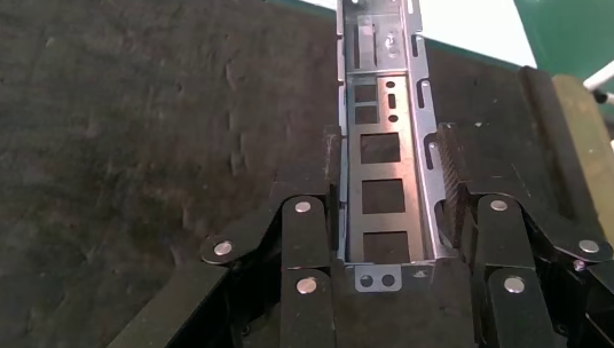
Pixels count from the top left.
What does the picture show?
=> It shows a black gripper with its jaws on either side of a long metal part with cutouts, above a dark surface.
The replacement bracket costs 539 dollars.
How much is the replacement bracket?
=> The replacement bracket costs 539 dollars.
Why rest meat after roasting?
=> Resting helps the meat keep more of its juices when it is cut.
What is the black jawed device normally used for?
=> Gripping and holding objects.
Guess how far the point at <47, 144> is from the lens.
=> Approximately 7.4in.
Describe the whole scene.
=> A black two-fingered gripper is positioned around a long, silvery metal part with rectangular cutouts and small holes. The part lies on a dark, worn surface. Behind it are a white area and a green surface, with a tan strip at the right.
